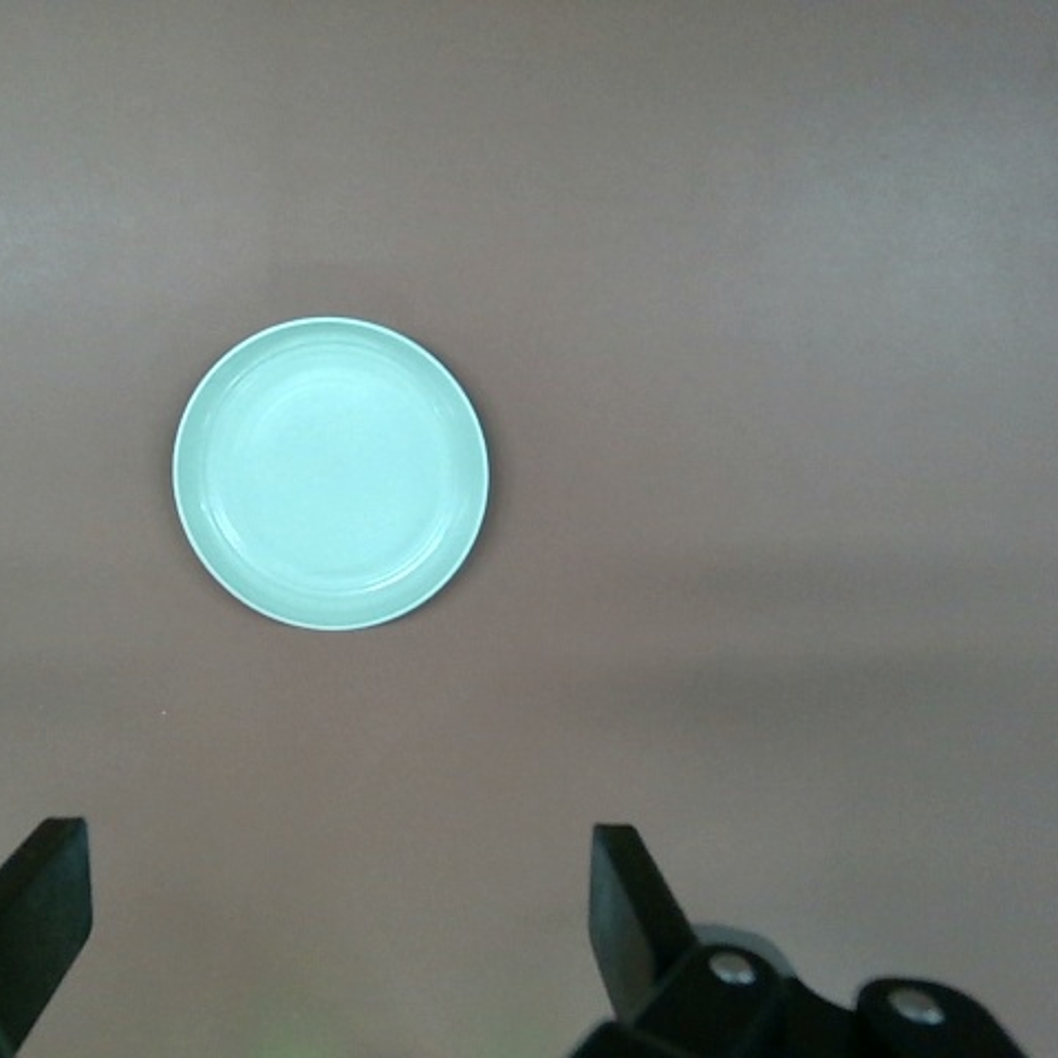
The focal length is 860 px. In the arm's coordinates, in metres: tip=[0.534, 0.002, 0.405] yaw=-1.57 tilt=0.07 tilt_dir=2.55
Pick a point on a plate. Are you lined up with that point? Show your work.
Plate: pixel (327, 446)
Where the gripper would land: (404, 518)
Error right in the image ≈ -0.050 m
Error up in the image ≈ 0.048 m
Image right, in the arm's axes = (cos(yaw), sin(yaw)) = (cos(-1.57), sin(-1.57)) = (0.001, -1.000)
Image up, in the arm's axes = (-sin(yaw), cos(yaw)) = (1.000, 0.001)
Move = error right × image right + error up × image up = -0.050 × (0.001, -1.000) + 0.048 × (1.000, 0.001) = (0.048, 0.050) m
New position = tip + move = (0.534, 0.002) + (0.048, 0.050) = (0.582, 0.052) m
Length of the move = √(0.048² + 0.050²) = 0.069 m
Lined up (within 0.02 m)? 0.069 ≥ 0.02, so no
